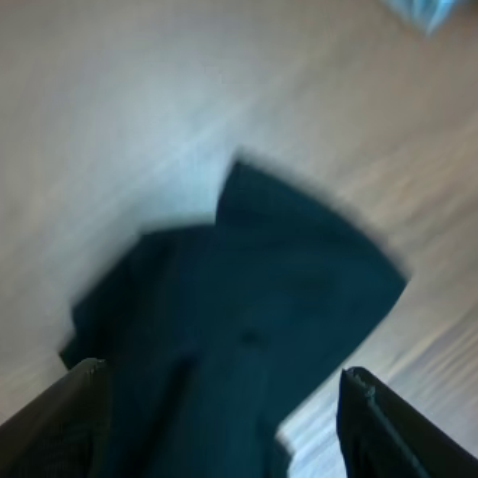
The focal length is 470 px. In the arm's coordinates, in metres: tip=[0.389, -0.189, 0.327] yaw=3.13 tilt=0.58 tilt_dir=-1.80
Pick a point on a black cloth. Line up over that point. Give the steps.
Black cloth: pixel (236, 304)
Where the gripper would land: (175, 294)
Error right in the image ≈ 0.056 m
Error up in the image ≈ -0.009 m
Image right, in the arm's axes = (cos(yaw), sin(yaw)) = (cos(3.13), sin(3.13)) = (-1.000, 0.012)
Image up, in the arm's axes = (-sin(yaw), cos(yaw)) = (-0.012, -1.000)
Move = error right × image right + error up × image up = 0.056 × (-1.000, 0.012) + (-0.009) × (-0.012, -1.000) = (-0.056, 0.010) m
Target = tip + move = (0.389, -0.189) + (-0.056, 0.010) = (0.333, -0.179) m
Distance to move = √((-0.056)² + 0.010²) = 0.057 m
Lined up already (within 0.02 m)? 0.057 ≥ 0.02, so no
